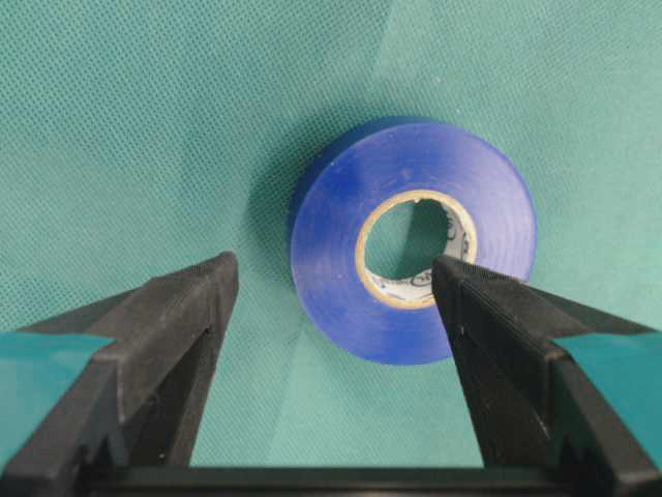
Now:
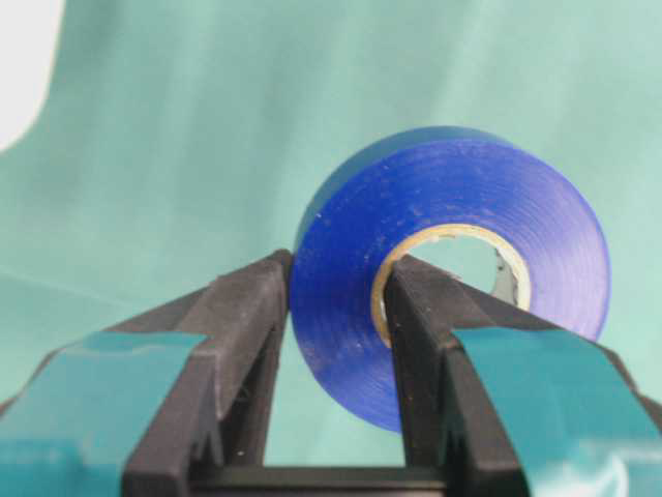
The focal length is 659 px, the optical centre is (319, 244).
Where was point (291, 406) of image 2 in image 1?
[244, 379]
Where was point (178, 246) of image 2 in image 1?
[70, 186]
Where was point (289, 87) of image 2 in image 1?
out of view
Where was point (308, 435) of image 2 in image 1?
[271, 414]
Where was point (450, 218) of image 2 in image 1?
moved
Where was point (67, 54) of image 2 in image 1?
out of view
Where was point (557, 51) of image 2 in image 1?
out of view
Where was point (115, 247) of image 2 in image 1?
out of view
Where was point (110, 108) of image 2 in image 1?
out of view
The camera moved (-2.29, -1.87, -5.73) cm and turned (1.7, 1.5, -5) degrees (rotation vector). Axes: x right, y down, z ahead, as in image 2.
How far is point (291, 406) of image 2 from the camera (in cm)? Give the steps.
Same point in image 1: (244, 379)
Lens distortion: small
With the camera's turn undone = (244, 379) rotated by (-1.7, -1.5, 5) degrees = (213, 392)
Disparity in x = 213 - 291 = -78 px
Pixels from centre = 213 - 319 = -106 px
Depth = (focal length * move right - pixels from centre * move ahead) / disparity = (659 * (-2.29) - (-106) * (-5.73)) / (-78) = (-1509.11 - 607.38) / (-78) = -2116.49 / (-78) = 27.1 cm
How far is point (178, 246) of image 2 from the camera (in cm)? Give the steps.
Same point in image 1: (70, 186)
Lens distortion: small
With the camera's turn undone = (70, 186) rotated by (-1.7, -1.5, 5) degrees = (56, 183)
Disparity in x = 56 - 178 = -122 px
Pixels from centre = 56 - 319 = -263 px
Depth = (focal length * move right - pixels from centre * move ahead) / disparity = (659 * (-2.29) - (-263) * (-5.73)) / (-122) = (-1509.11 - 1506.99) / (-122) = -3016.1 / (-122) = 24.7 cm
